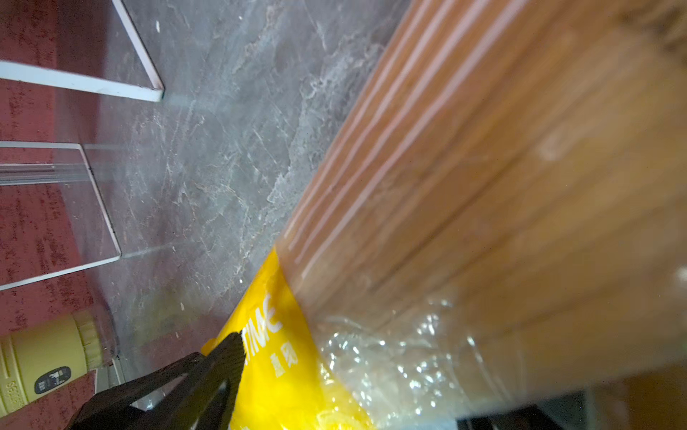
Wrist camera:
(1) Is the yellow pack within a radius of 6.6 centimetres around the gripper fingertips?
Solution: yep
